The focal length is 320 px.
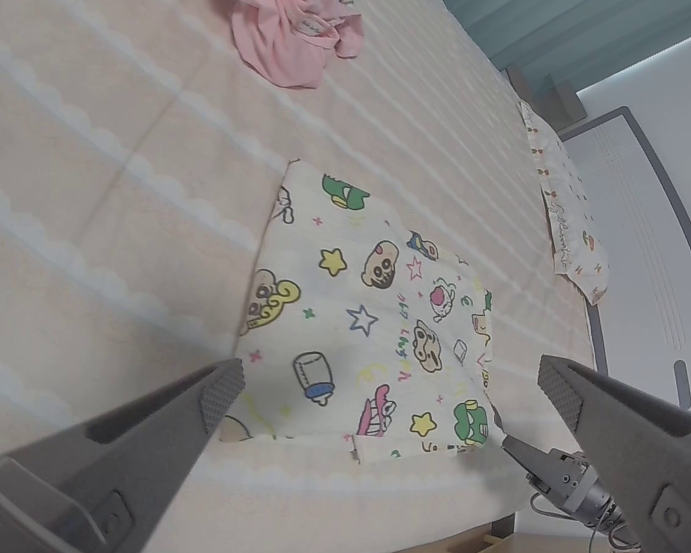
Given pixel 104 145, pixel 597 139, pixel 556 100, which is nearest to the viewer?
pixel 104 145

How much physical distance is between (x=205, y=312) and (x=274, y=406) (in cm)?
7.5

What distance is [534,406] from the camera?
487 millimetres

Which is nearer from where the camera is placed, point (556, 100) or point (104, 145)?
point (104, 145)

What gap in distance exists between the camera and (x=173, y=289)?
7.74 inches

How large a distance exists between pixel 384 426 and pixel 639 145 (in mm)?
1553

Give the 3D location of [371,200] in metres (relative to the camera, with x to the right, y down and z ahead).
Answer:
(0.025, -0.073, 0.299)

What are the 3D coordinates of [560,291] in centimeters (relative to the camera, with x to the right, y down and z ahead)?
(56.7, 6.2, 73.4)

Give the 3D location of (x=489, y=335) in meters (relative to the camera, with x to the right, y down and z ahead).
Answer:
(0.175, 0.079, 0.371)

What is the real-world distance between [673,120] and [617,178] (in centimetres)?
41.7

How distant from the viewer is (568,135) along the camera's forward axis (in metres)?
1.227

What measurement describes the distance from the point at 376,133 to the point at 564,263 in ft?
2.230

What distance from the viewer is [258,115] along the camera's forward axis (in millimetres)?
264

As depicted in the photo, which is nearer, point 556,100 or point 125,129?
point 125,129

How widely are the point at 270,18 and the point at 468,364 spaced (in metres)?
0.408

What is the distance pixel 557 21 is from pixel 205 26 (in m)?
1.661

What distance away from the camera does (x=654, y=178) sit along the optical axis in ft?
2.784

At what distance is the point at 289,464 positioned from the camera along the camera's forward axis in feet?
0.712

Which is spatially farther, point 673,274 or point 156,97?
point 673,274

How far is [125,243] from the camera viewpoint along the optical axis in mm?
181

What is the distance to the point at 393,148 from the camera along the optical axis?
1.267ft

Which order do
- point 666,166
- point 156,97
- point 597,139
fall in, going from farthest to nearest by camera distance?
point 597,139 → point 666,166 → point 156,97

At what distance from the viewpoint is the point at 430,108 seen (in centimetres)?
49.4
